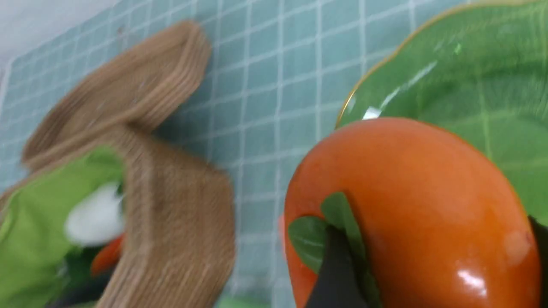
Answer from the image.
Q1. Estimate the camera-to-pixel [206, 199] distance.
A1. 0.375 m.

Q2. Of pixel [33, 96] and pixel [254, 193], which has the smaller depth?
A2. Pixel [254, 193].

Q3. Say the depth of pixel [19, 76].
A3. 0.730 m.

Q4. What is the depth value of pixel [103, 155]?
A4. 0.381 m.

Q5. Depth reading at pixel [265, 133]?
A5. 0.399 m.

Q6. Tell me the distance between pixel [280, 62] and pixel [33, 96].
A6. 0.516 m.

